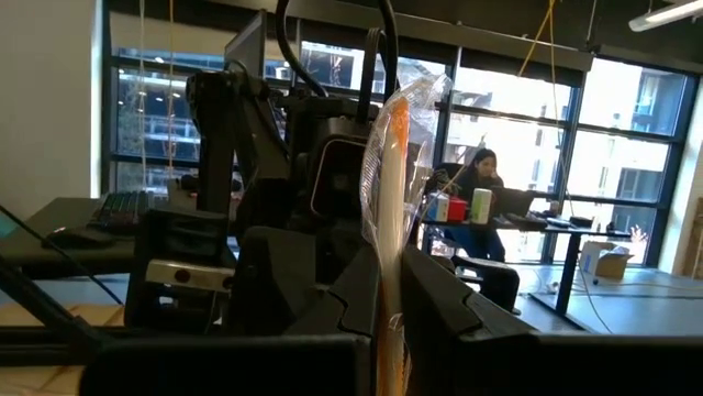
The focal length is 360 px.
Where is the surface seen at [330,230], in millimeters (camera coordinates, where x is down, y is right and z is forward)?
(17, -15, 185)

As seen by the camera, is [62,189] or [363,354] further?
[62,189]

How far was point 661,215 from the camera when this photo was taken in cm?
428.4

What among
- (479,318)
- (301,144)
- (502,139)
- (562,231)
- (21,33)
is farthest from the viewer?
(502,139)

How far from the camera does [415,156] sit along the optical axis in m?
0.121

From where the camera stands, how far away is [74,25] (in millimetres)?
2765

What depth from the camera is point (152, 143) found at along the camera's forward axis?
3.224m

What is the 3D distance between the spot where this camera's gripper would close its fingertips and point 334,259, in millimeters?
71

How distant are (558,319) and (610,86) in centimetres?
272.0

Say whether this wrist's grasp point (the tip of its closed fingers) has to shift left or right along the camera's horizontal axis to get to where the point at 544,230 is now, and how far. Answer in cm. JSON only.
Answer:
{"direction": "right", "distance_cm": 123.0}

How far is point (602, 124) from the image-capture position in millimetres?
3948

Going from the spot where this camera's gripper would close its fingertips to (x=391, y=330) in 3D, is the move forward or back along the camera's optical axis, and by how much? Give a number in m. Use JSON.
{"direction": "back", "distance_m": 0.018}

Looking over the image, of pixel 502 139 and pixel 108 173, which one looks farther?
pixel 502 139

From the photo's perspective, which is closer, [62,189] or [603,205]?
[62,189]

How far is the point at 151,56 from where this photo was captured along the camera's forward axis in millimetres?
3092

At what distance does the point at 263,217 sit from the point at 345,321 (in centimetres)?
22.6

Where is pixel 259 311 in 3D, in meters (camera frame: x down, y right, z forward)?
(0.046, -0.040, 0.144)

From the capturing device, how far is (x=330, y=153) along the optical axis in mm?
186

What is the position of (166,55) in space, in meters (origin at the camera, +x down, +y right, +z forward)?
(-1.259, -1.704, 3.115)

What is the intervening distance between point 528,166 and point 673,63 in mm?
2025

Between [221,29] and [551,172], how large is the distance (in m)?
3.628

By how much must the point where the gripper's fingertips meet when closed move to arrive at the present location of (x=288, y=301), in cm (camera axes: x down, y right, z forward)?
(1.9, -3.6, 1.9)

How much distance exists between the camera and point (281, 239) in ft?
0.488

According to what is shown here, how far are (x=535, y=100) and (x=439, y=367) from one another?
167.39 inches

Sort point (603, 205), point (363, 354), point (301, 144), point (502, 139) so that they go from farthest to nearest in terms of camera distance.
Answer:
point (603, 205) > point (502, 139) > point (301, 144) > point (363, 354)

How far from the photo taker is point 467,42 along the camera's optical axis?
11.202 feet

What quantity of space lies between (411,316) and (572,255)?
3.256m
